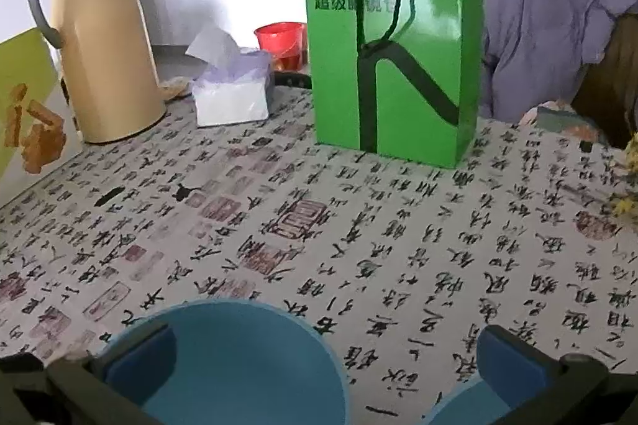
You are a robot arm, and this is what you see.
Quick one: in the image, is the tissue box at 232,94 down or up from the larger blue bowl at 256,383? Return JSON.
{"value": "up"}

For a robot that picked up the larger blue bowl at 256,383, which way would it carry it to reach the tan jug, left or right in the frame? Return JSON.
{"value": "left"}

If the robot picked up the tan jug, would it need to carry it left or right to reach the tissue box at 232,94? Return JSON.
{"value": "right"}

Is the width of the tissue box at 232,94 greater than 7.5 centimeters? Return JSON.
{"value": true}

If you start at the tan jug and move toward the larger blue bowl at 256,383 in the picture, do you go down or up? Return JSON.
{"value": "down"}

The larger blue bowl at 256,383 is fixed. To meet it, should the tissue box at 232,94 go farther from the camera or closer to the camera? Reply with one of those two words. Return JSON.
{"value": "closer"}

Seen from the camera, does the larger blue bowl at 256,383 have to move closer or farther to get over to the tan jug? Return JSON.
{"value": "farther"}

